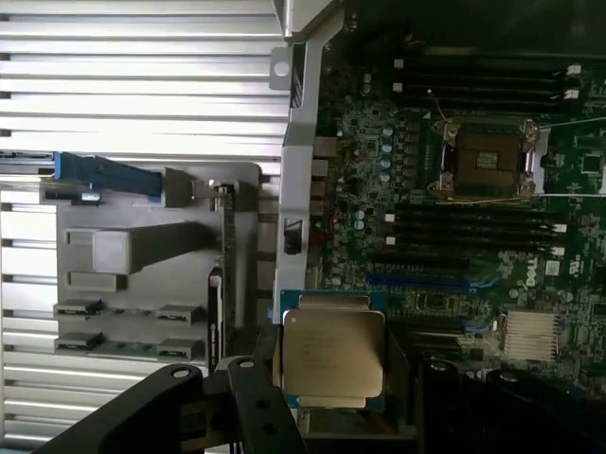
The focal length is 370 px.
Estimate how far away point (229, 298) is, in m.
0.322
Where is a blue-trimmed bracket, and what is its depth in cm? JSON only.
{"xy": [98, 172], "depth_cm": 25.5}
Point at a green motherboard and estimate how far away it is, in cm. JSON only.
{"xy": [459, 205], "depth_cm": 34.4}
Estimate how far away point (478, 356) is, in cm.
35.2
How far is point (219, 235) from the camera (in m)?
0.377
